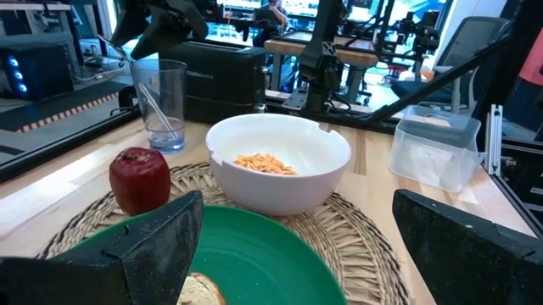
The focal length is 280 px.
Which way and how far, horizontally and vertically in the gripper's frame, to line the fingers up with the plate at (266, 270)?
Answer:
18 mm to the left; 148 mm down
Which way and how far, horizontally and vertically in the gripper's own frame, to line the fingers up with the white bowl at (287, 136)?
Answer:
9 mm to the right; 65 mm down
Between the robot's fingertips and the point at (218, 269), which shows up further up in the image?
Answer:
the robot's fingertips
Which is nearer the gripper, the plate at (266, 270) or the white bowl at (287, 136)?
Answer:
the plate
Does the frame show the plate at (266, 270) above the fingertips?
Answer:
no
